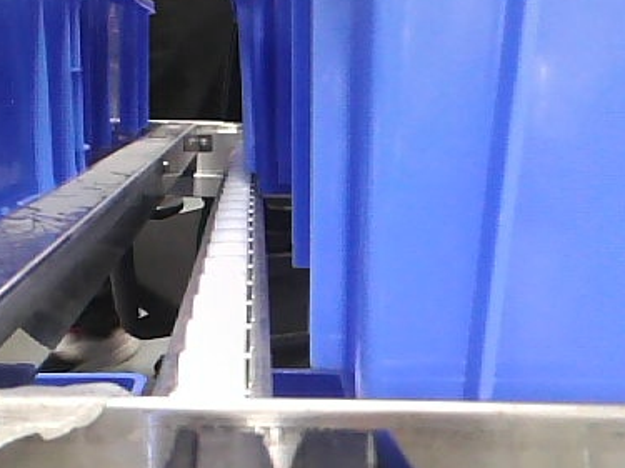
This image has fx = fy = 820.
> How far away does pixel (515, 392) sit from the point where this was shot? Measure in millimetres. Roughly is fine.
214 millimeters
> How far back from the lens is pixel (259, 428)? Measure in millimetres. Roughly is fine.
190 millimeters
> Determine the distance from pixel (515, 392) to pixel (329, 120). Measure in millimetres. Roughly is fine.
88 millimeters
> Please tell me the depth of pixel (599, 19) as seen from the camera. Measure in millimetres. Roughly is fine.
191 millimeters
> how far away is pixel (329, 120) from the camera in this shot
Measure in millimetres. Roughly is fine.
227 millimeters
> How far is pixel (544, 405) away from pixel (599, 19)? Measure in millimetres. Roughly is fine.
89 millimeters
